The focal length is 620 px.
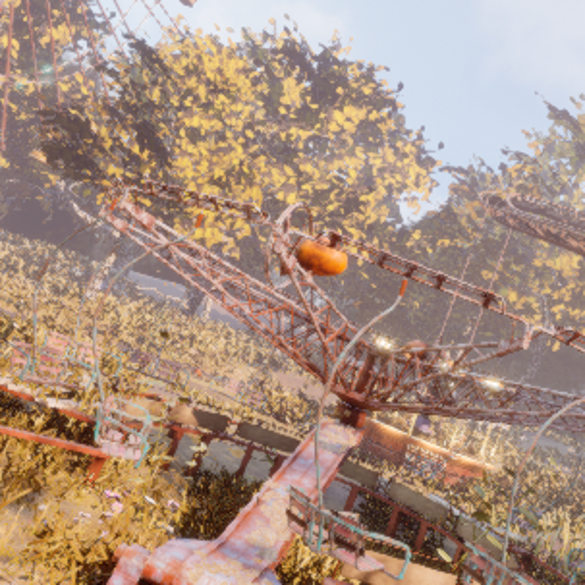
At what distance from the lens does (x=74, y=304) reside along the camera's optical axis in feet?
128

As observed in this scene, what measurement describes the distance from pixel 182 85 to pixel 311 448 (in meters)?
36.3

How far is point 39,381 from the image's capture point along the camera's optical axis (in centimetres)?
853

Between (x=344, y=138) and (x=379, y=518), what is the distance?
1980 inches

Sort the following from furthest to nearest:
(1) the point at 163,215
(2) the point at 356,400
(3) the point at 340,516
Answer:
(1) the point at 163,215 > (2) the point at 356,400 > (3) the point at 340,516

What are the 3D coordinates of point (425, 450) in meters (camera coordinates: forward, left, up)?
(26.95, -6.03, -6.93)

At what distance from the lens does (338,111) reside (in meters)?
56.1

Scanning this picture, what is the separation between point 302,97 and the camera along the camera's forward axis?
52.9 meters

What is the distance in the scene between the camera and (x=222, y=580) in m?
5.76

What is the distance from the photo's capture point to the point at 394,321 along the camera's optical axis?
70691mm

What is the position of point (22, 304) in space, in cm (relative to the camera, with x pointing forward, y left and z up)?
(3554, 1426, -53)

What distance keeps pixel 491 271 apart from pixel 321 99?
26996 millimetres

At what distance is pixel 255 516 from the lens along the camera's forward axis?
285 inches

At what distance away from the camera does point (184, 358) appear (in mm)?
41421

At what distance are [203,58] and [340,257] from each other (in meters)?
35.5

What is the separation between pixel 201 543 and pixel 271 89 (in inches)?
1986

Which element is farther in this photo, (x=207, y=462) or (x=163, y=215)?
(x=163, y=215)

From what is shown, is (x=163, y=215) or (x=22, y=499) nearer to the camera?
(x=22, y=499)

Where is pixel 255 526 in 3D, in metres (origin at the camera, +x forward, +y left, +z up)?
(7.08, 0.35, -2.58)

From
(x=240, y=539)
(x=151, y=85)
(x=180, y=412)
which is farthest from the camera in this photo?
(x=151, y=85)

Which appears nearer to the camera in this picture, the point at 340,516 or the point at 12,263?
the point at 340,516

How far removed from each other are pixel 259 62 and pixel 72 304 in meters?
28.6

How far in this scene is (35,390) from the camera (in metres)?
10.5
